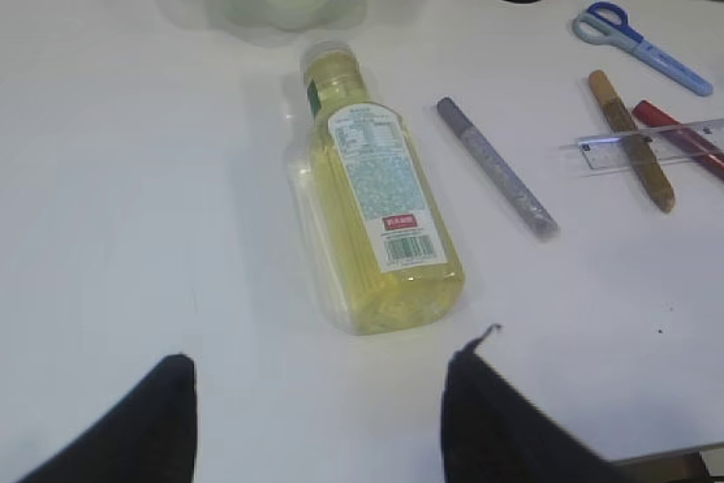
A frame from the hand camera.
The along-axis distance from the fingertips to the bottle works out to 234 mm.
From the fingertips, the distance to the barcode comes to 225 mm.
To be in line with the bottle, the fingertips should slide 33 mm right.
